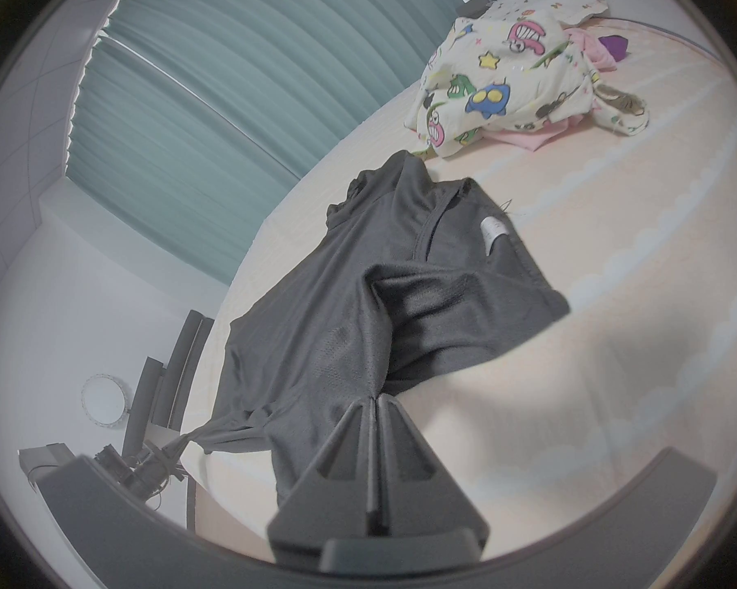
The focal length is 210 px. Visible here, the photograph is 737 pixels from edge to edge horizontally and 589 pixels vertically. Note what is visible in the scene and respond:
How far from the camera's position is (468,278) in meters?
0.124

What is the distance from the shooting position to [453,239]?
16.4cm

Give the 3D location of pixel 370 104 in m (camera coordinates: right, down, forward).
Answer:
(0.009, -1.228, 1.074)

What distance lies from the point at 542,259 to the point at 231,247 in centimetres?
239.5

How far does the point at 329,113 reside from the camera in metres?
1.105

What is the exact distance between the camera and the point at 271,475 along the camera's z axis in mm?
168

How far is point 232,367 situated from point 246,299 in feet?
0.816

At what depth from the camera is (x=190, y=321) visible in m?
1.792

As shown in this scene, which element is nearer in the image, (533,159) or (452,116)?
(533,159)

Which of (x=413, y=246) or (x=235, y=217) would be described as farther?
(x=235, y=217)

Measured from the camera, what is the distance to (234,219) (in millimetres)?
1669

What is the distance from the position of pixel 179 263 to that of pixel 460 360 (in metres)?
2.790

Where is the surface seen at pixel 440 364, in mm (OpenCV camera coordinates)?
(46, 45, 128)

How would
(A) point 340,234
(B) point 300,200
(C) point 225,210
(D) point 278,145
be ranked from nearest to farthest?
1. (A) point 340,234
2. (B) point 300,200
3. (D) point 278,145
4. (C) point 225,210

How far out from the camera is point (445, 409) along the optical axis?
116 millimetres

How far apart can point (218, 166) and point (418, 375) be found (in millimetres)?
1972

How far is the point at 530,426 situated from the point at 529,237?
121 mm

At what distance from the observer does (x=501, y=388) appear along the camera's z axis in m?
0.101

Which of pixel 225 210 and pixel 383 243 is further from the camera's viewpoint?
pixel 225 210

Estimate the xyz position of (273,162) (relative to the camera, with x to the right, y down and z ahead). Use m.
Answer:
(-0.710, -0.973, 1.330)

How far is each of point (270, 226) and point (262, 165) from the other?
2.692 feet

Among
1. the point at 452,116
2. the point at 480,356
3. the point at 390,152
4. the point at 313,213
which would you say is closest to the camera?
the point at 480,356

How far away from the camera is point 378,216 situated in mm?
262
